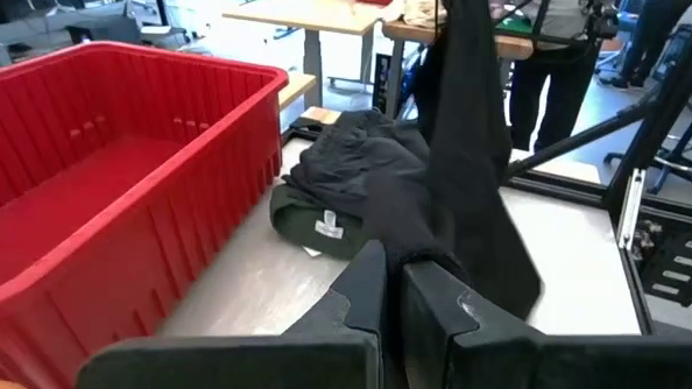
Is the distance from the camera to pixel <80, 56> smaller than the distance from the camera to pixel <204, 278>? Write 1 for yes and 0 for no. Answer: 0
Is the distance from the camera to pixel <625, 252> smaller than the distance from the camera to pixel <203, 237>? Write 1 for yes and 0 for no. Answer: 0
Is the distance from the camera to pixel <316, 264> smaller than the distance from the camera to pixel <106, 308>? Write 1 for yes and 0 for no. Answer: 0
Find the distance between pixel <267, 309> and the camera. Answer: 54.7 centimetres
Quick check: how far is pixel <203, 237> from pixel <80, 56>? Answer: 48.6 centimetres
